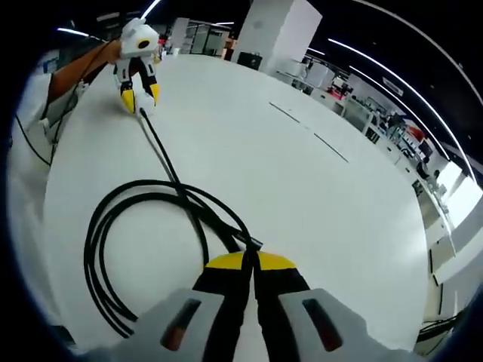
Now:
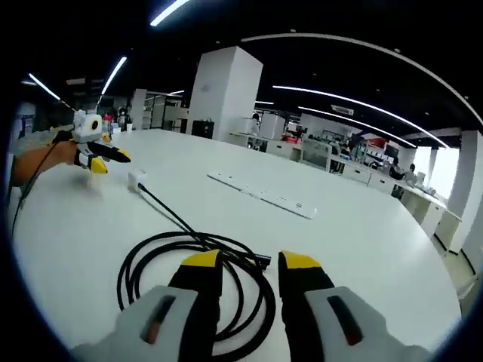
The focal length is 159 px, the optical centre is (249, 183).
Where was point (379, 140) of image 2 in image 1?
[419, 132]
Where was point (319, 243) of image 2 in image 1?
[350, 174]
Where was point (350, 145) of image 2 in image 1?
[390, 122]
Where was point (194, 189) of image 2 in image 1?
[264, 107]
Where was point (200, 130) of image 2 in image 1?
[247, 62]
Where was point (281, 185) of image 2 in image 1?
[328, 126]
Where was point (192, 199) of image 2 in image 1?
[264, 114]
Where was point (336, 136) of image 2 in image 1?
[379, 108]
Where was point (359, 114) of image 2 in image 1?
[408, 98]
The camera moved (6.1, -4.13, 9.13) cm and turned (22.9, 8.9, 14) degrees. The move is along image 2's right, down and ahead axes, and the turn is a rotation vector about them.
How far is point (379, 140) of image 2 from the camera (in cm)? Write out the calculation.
Match in image 1: (419, 132)
Lens distortion: too large to triangulate
Depth ≈ 391.5 cm
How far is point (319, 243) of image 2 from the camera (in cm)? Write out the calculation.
Match in image 1: (350, 174)
Lens distortion: too large to triangulate
Depth ≈ 23.6 cm
